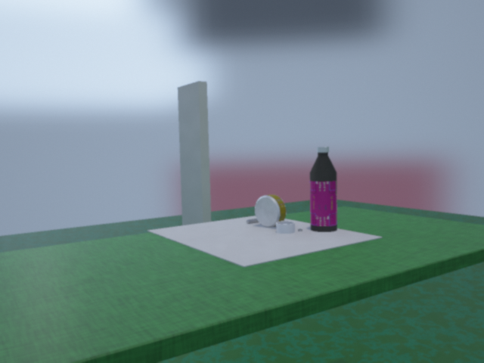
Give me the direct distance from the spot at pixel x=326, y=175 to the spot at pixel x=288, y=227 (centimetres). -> 15 cm
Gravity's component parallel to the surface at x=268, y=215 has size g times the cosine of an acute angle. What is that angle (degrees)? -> 0 degrees
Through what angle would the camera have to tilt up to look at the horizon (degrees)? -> 5 degrees
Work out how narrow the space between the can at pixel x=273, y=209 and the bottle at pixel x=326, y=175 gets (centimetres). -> 6 cm
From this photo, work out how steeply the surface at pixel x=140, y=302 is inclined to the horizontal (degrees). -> 0 degrees
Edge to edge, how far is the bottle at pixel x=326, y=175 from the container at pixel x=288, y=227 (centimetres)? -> 4 cm
